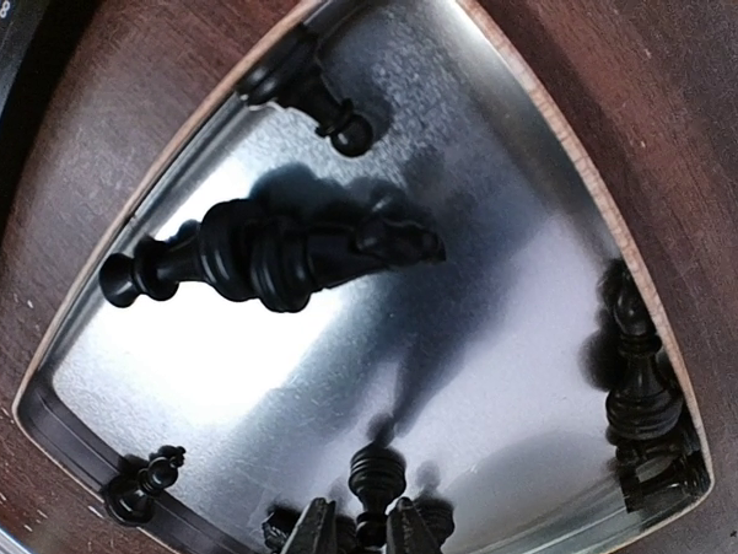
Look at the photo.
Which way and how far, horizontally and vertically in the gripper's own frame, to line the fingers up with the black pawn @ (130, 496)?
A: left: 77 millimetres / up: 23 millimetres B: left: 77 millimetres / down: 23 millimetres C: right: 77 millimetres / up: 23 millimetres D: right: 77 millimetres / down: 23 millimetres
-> B: left: 77 millimetres / down: 23 millimetres
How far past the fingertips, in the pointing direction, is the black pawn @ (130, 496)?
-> 15 millimetres.
